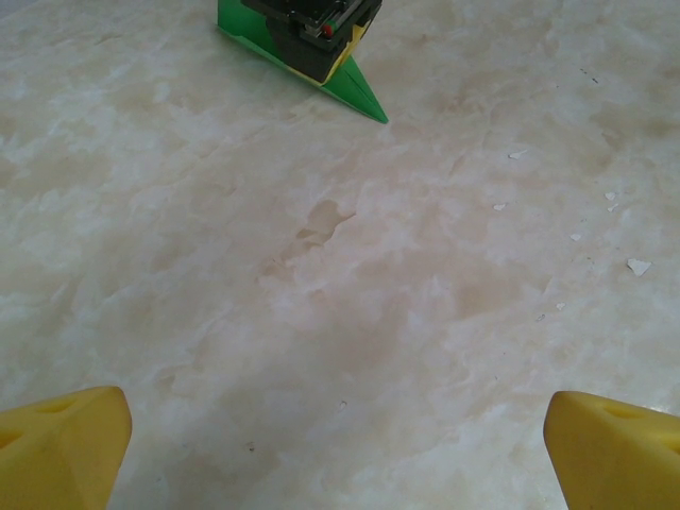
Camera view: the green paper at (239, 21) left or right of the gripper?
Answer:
Left.
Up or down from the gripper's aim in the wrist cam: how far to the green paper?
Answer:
99 millimetres up.
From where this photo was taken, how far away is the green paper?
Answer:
About 364 millimetres.
